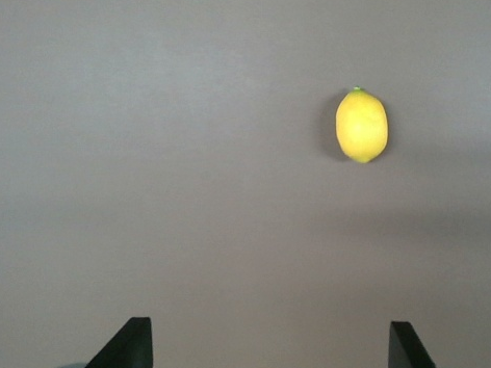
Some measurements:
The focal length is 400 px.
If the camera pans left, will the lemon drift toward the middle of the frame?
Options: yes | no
no
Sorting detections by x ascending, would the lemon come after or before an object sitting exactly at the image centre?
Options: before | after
after
